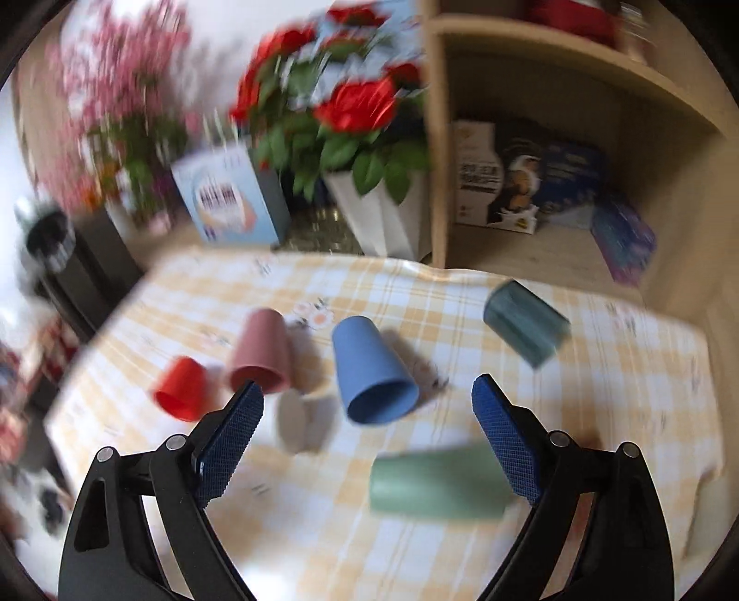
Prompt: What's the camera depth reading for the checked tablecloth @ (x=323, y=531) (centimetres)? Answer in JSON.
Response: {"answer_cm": 20.4}

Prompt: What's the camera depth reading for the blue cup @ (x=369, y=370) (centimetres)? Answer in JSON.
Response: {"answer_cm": 25.1}

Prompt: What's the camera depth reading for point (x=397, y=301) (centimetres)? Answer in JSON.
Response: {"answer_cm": 39.7}

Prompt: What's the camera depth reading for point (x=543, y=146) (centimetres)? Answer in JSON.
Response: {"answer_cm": 39.1}

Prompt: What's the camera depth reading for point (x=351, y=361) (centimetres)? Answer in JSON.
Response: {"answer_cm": 26.8}

